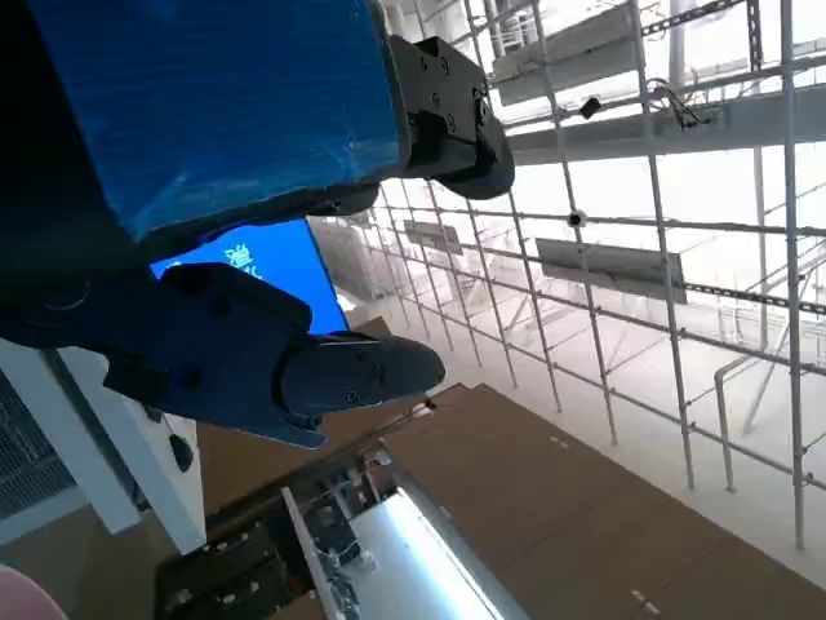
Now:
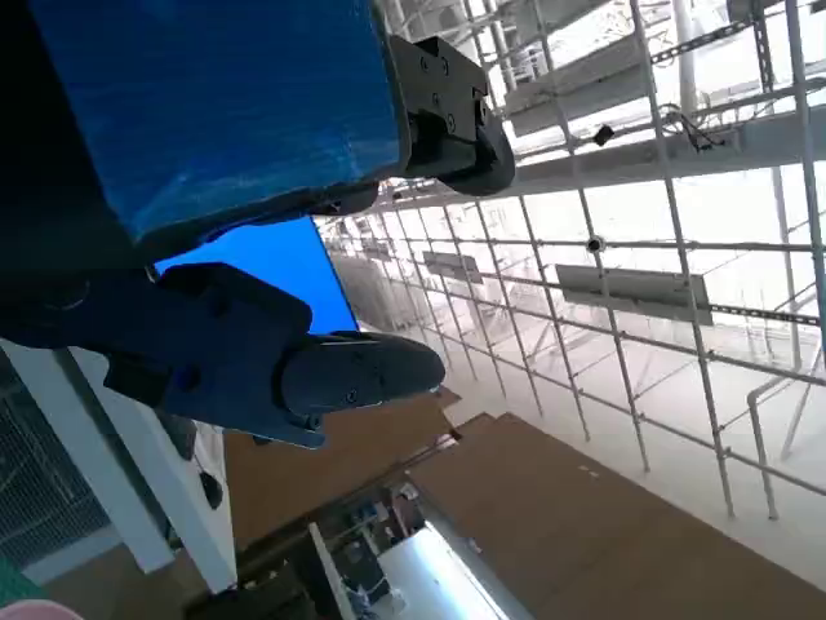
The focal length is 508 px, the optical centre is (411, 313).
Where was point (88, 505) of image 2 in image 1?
[52, 466]
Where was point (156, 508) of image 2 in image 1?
[124, 469]
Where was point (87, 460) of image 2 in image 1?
[50, 420]
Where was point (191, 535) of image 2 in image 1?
[160, 499]
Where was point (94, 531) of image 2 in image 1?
[59, 491]
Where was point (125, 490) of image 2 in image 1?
[91, 451]
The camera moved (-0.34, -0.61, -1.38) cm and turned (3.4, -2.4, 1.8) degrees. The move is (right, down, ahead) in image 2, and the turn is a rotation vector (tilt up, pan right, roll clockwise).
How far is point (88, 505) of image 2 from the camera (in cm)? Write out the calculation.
In image 1: (52, 466)
Lens distortion: small
Corrected for the turn = (52, 466) rotated by (-3.4, 2.4, -1.8) degrees = (82, 506)
Shift in x = 82 - 88 = -6 px, too small to triangulate
Estimated depth ~ 97.9 cm
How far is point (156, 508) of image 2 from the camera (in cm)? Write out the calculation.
In image 1: (124, 469)
Lens distortion: small
Corrected for the turn = (124, 469) rotated by (-3.4, 2.4, -1.8) degrees = (151, 507)
Shift in x = 151 - 156 = -5 px, too small to triangulate
Estimated depth ~ 92.4 cm
